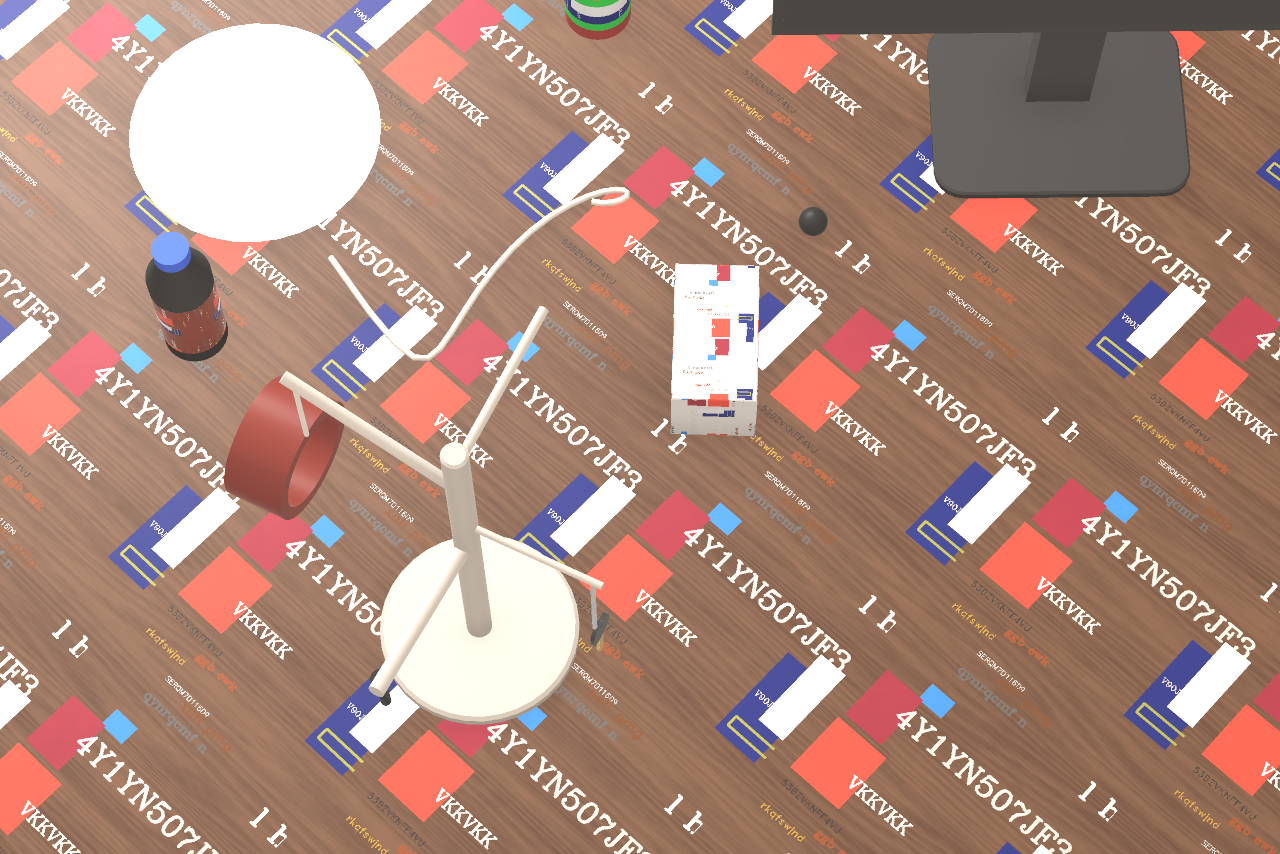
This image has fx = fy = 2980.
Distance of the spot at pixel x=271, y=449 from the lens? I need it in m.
About 2.18 m.
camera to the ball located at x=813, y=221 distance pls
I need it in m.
Estimated at 2.52 m.
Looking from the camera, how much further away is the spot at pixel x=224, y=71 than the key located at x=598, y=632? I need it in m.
The gap is 0.35 m.
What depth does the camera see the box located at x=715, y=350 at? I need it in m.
The box located at x=715, y=350 sits about 2.42 m away.
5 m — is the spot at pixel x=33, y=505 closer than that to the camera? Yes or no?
yes
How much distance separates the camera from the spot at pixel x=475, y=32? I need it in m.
Roughly 2.62 m from the viewpoint.
